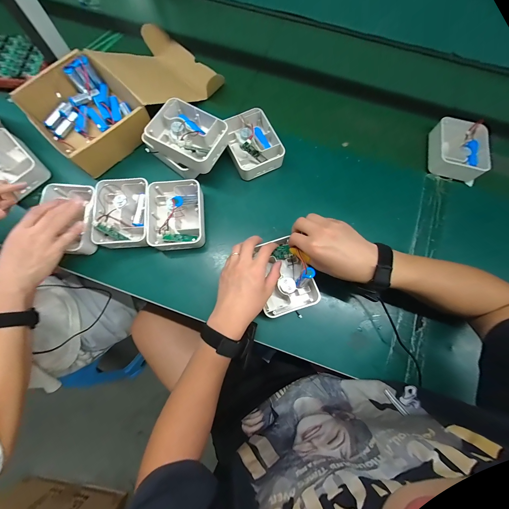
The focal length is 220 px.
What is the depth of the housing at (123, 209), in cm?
43.1
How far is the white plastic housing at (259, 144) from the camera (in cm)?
46.9
